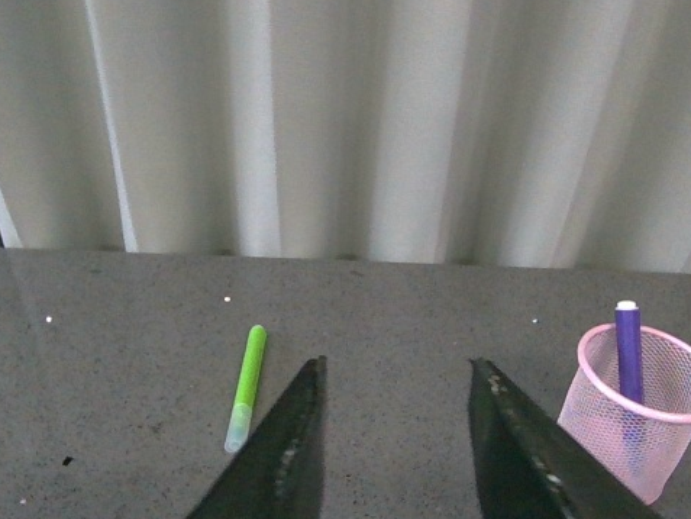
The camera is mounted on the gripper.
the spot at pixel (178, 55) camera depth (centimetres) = 55
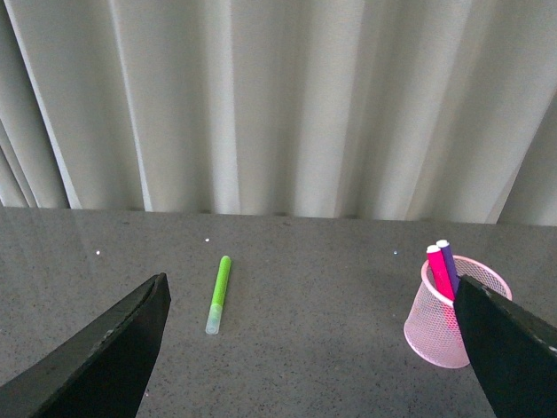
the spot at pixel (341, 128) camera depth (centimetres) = 56
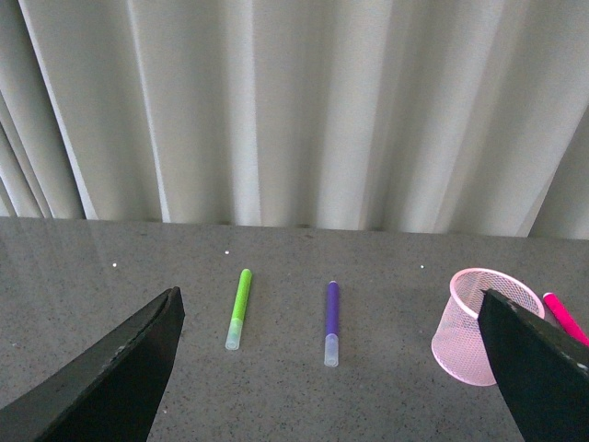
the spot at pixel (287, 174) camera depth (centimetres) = 62
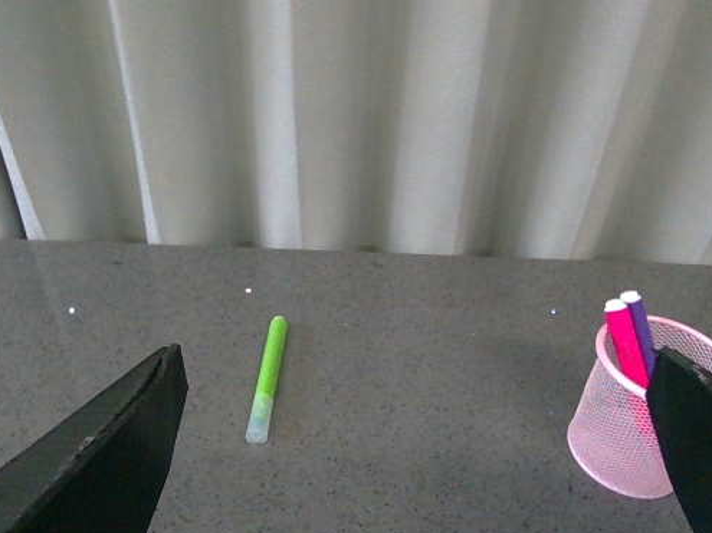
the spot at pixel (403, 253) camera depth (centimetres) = 67
